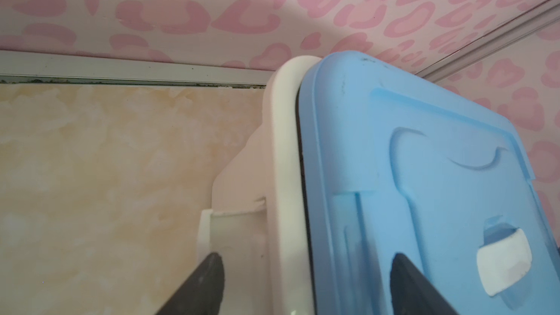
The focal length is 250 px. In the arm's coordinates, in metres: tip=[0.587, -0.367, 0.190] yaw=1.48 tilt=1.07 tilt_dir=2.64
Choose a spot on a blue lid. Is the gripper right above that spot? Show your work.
Blue lid: at (418, 171)
Where the gripper would land: (299, 269)
Gap right in the image ≈ 0.068 m
Gap up in the image ≈ 0.043 m
Image right, in the arm's axes = (cos(yaw), sin(yaw)) = (cos(1.48), sin(1.48)) = (0.091, 0.996)
Image up, in the arm's axes = (-sin(yaw), cos(yaw)) = (-0.996, 0.091)
Move = gap right · image right + gap up · image up = 0.068 · (0.091, 0.996) + 0.043 · (-0.996, 0.091) = (-0.037, 0.072) m
Target = tip + move = (0.587, -0.367) + (-0.037, 0.072) = (0.550, -0.295) m
Length of the move = √((-0.037)² + 0.072²) = 0.081 m
Lined up (within 0.02 m)? 0.081 ≥ 0.02, so no
